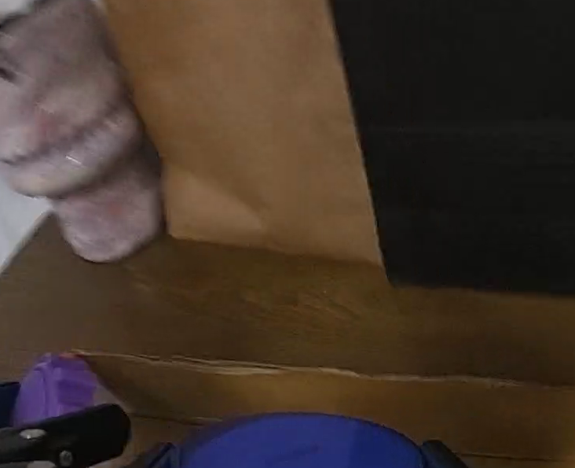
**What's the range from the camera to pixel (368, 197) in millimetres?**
around 405 millimetres

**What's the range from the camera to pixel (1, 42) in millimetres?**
around 386 millimetres

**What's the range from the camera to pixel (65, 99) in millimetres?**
around 434 millimetres

